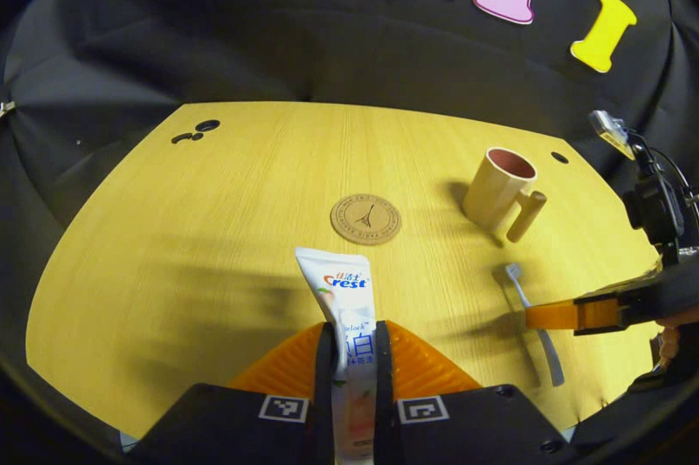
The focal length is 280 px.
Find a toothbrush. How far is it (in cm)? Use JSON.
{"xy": [514, 270], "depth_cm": 31.0}
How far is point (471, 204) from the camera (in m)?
0.369
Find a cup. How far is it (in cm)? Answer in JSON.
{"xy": [506, 176], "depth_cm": 29.6}
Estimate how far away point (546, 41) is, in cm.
38.8
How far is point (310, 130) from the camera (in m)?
0.510
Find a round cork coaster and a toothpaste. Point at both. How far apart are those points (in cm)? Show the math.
Round cork coaster: pixel (363, 213), depth ≈ 36.4 cm
Toothpaste: pixel (336, 271), depth ≈ 13.7 cm
Gap in the image plane ≈ 3.3 cm
Depth gap = 36.4 - 13.7 = 22.7 cm
Total distance = √(gap in the image plane² + depth gap²) = √(3.3² + 22.7²) = 22.9 cm
